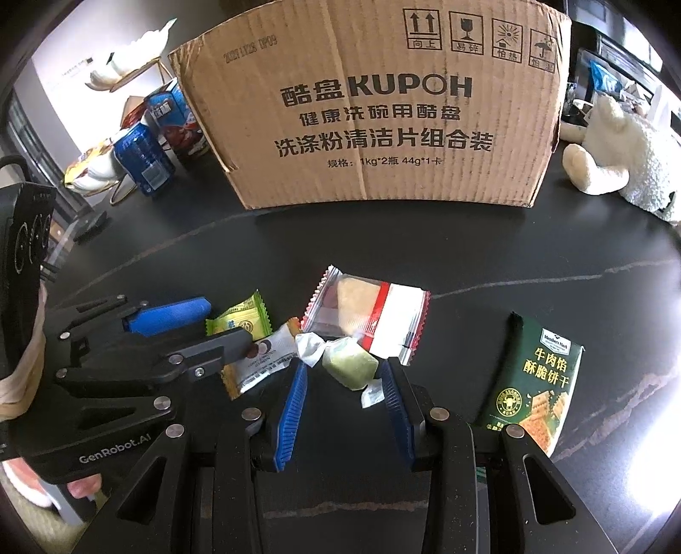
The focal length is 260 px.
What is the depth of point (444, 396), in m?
0.12
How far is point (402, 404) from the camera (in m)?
0.08
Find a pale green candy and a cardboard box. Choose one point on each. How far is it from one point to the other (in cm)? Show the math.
Pale green candy: pixel (346, 360), depth: about 12.2 cm
Cardboard box: pixel (315, 100), depth: about 11.6 cm
Difference in the image plane: about 13.9 cm
Depth difference = 12.2 - 11.6 = 0.6 cm
Distance = sqrt(difference in the image plane^2 + depth difference^2) = sqrt(13.9^2 + 0.6^2) = 13.9 cm
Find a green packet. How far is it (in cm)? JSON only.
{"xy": [530, 395], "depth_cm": 9.6}
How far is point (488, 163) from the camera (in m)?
0.13
